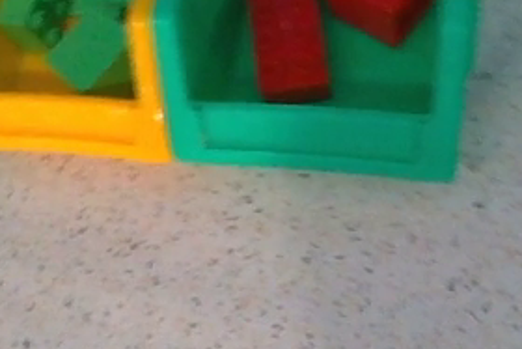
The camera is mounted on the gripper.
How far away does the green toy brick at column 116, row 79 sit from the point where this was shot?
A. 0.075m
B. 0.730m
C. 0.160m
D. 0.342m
D
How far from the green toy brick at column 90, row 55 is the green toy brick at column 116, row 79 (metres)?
0.017m
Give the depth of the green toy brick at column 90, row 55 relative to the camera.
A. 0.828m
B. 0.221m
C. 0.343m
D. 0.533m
C
